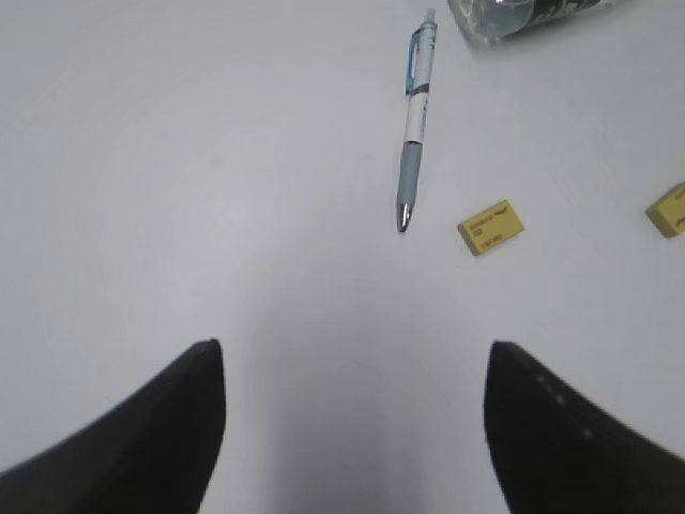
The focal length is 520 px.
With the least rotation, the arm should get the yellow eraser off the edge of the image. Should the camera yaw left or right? left
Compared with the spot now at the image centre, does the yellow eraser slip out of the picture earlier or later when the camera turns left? earlier
